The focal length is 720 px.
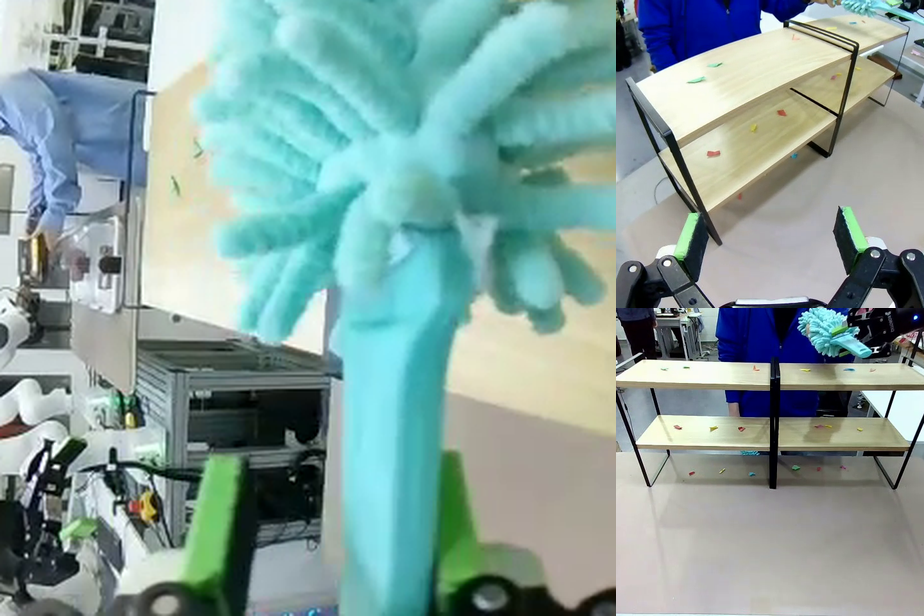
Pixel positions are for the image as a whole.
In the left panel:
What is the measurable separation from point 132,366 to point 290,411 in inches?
24.54

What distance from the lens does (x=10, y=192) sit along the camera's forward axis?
5768mm

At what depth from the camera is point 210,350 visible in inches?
117.66

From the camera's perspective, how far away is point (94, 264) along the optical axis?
7.614 ft

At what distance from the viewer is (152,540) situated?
91.11 inches

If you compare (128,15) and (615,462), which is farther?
(128,15)

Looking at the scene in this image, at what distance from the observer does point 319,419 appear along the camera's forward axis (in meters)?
2.560

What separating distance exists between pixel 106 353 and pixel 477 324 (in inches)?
89.09

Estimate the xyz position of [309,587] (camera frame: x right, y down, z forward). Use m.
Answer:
(0.008, 1.025, 2.523)

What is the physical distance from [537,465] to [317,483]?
1.901 meters

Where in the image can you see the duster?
(405, 70)

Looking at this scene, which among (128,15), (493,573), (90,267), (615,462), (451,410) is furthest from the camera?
(128,15)

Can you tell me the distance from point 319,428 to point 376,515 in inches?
97.46

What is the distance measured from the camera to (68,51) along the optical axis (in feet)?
14.958

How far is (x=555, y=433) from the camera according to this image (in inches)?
25.70

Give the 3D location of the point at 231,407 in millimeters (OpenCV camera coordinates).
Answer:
(-271, 356, 2559)

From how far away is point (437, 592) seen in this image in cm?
10.6

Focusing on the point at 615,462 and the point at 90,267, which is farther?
the point at 90,267
